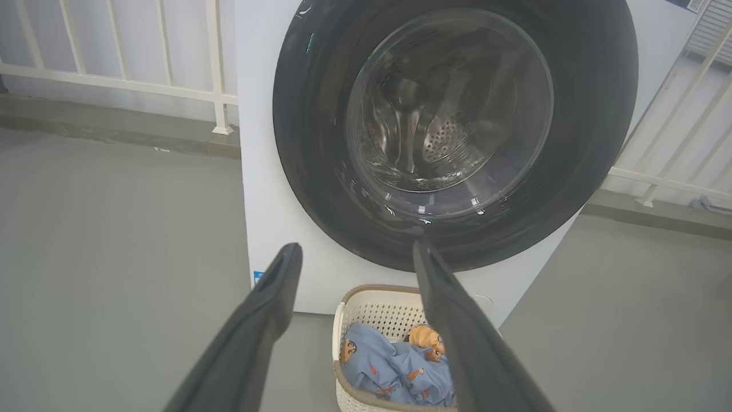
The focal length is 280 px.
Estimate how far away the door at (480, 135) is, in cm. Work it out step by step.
Physical span ≈ 46.0 cm
Edge pixels: (275, 135), (624, 135)
Span in pixels = 624 − 275 = 349 px
Distance = focal length × physical span / span in pixels = 280 × 46.0 / 349 = 36.9 cm
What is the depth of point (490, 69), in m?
0.389
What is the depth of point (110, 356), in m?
0.462
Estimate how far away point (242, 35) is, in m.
0.325
